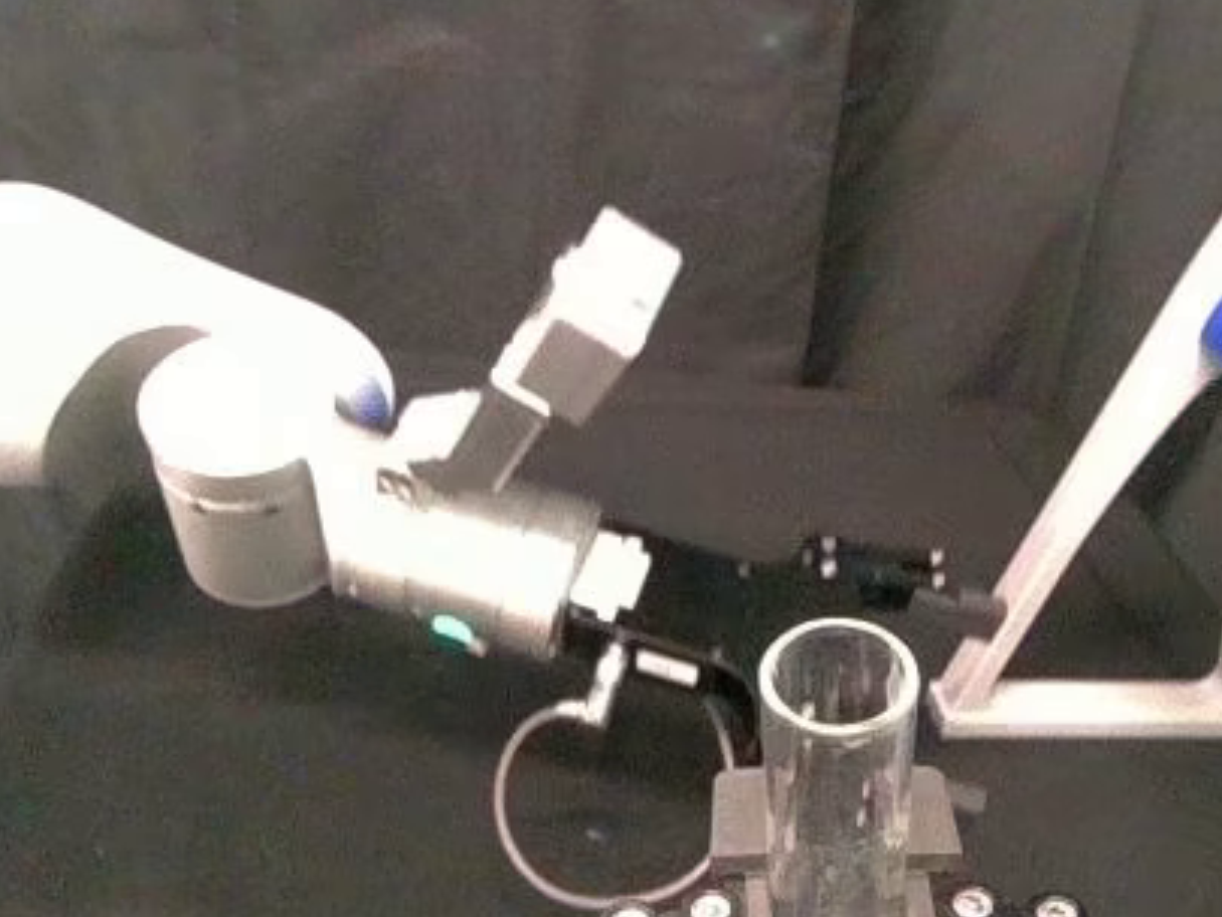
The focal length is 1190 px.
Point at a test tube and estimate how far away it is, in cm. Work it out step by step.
Location: (840, 674)
Opposite edges: (770, 832), (906, 832)
Span in pixels = 906 - 770 = 136 px
True span ~ 1.7 cm
Depth = focal length * true span / span in pixels = 1190 * 1.7 / 136 = 14.9 cm
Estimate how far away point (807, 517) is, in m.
0.714
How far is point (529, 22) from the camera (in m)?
0.741
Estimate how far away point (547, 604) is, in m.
0.389
